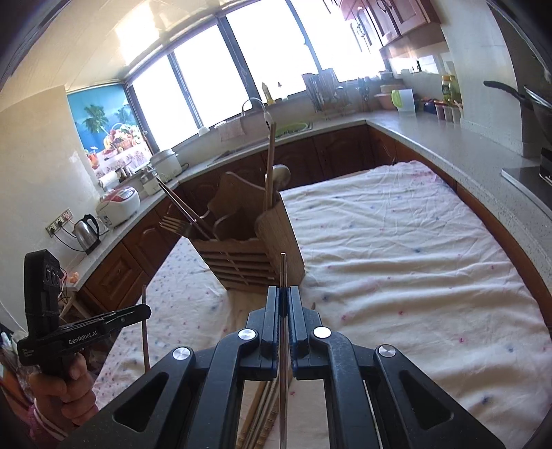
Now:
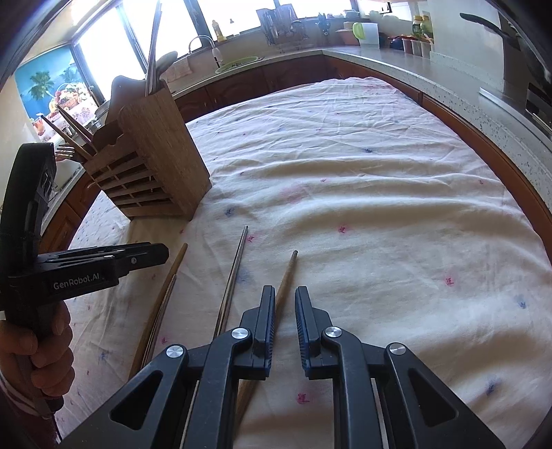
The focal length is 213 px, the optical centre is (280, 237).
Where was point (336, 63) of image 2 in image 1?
[380, 135]
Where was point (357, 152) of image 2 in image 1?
[410, 253]
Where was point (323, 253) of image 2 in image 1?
[390, 328]
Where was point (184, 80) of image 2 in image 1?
[237, 141]
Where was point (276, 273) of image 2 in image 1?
[363, 340]
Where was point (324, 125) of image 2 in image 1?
[385, 224]
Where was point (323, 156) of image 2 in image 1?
[387, 257]
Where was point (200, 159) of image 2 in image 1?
[300, 255]
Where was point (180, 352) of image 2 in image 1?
on the gripper
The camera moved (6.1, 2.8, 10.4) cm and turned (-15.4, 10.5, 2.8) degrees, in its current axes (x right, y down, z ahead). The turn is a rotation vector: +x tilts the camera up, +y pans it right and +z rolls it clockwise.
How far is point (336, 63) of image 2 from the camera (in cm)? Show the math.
In image 1: (380, 135)
Lens distortion: too large to triangulate
Depth ≈ 68.9 cm
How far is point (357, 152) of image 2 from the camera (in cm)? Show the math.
In image 1: (410, 253)
Lens distortion: too large to triangulate
Depth ≈ 21.2 cm
